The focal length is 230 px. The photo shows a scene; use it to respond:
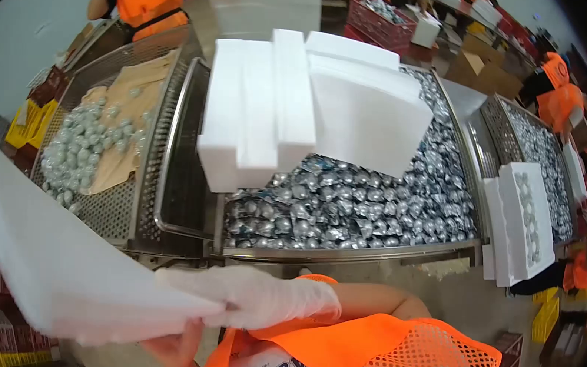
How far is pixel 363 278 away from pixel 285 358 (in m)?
1.278

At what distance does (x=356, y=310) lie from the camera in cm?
29.7

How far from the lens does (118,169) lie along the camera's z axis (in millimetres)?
644

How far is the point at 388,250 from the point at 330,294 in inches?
16.16

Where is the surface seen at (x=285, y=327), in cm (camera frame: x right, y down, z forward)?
(-0.7, 20.6, 28.1)

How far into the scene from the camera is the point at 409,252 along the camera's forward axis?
61.7 centimetres

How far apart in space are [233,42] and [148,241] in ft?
1.909

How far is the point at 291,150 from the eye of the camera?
0.493 meters

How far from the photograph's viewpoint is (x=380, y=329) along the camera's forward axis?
21.0 centimetres

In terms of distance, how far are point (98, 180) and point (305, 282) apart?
859mm

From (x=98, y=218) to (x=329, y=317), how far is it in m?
0.810

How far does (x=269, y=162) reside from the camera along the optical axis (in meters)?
0.465

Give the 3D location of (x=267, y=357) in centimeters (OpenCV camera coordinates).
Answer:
(-2.6, 20.6, 21.1)

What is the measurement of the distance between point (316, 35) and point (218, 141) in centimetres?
66.5

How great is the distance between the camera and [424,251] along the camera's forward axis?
62.9cm

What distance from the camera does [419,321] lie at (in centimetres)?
20.3

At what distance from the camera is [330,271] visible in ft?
4.482

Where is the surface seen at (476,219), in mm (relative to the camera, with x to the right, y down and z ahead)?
(702, 116, 645)
